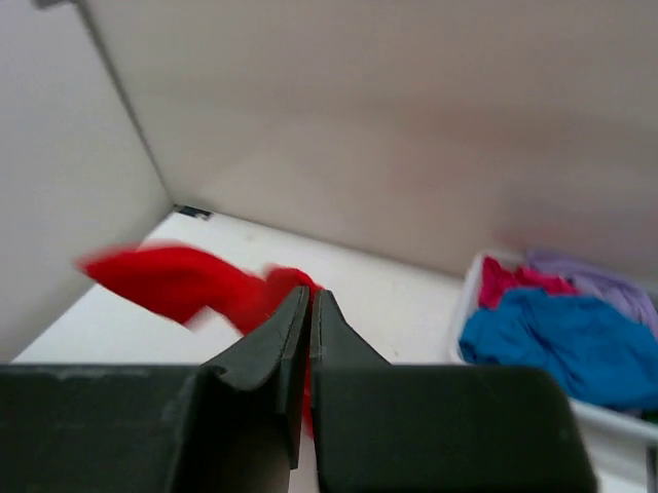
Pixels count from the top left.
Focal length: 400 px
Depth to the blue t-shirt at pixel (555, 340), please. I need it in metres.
0.62 metres

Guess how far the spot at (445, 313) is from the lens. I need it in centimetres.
80 centimetres

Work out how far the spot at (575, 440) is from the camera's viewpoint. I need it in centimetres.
3 centimetres

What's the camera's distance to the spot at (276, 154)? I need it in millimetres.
867 millimetres

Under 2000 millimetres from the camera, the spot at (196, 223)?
yes

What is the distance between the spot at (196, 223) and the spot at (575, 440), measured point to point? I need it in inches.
44 inches

